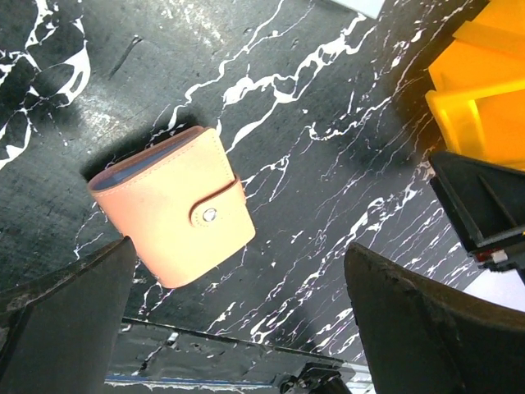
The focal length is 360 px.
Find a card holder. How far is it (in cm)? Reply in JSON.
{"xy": [170, 197], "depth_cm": 20.6}
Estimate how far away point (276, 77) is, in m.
0.218
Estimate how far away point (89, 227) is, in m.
0.216
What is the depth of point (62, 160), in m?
0.185
